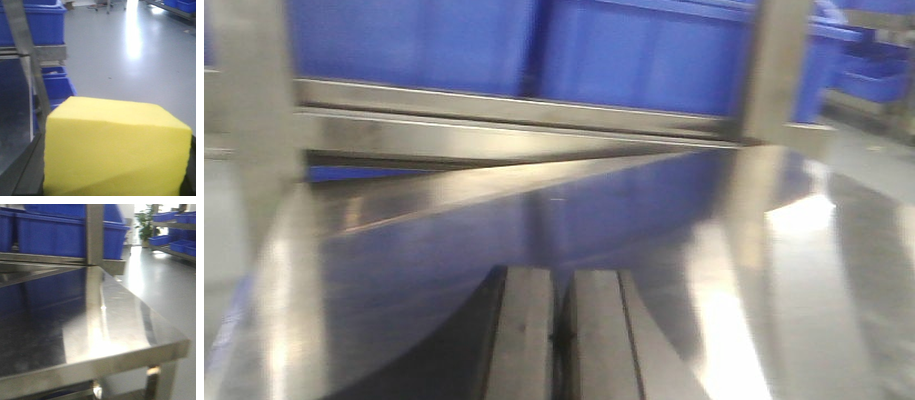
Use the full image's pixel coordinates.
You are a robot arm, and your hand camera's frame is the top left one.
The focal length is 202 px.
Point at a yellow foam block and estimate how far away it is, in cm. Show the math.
Pixel: (116, 139)
Edge pixels: (45, 146), (190, 146)
Size in pixels = 190 − 45 = 145 px
Actual size ≈ 5.5 cm
Depth = focal length × actual size / size in pixels = 202 × 5.5 / 145 = 7.7 cm
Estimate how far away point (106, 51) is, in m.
2.434
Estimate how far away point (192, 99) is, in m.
1.652
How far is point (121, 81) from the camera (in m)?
1.920
